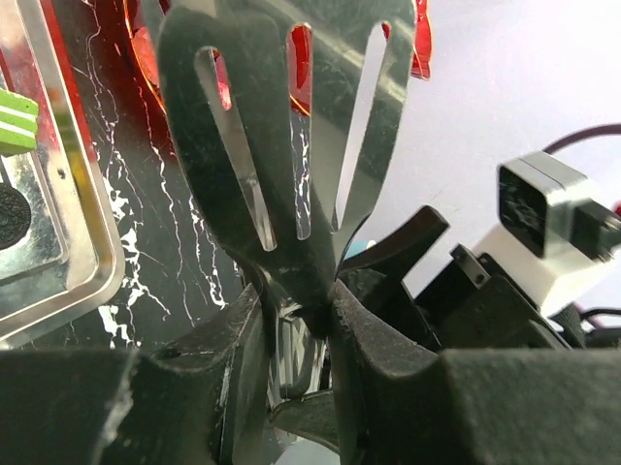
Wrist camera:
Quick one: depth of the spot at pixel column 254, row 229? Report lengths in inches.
3.9 in
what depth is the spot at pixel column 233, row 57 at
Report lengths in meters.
0.076 m
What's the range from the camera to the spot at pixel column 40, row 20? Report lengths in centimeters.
27.6 cm
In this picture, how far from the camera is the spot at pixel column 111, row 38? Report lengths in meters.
0.333 m
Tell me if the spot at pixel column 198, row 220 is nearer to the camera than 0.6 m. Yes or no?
yes
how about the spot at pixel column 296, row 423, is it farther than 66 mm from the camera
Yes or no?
yes
